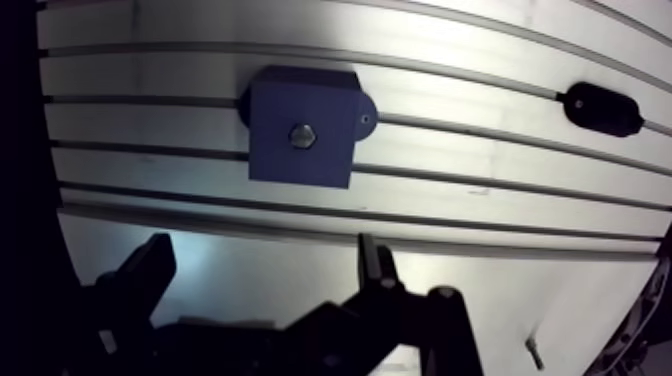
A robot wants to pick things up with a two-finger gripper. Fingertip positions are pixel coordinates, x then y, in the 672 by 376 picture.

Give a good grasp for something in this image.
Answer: [[246, 118], [363, 129]]

